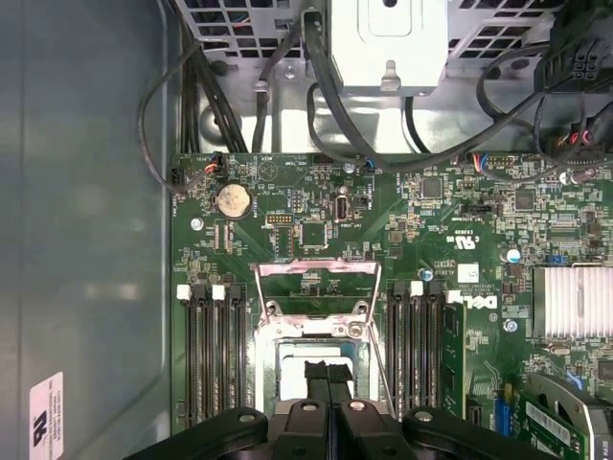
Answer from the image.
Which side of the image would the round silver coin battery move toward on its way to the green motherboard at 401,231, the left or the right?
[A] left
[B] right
[B] right
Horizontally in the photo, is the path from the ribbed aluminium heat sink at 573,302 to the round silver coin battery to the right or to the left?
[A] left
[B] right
[A] left
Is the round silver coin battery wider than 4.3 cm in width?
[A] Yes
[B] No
[B] No
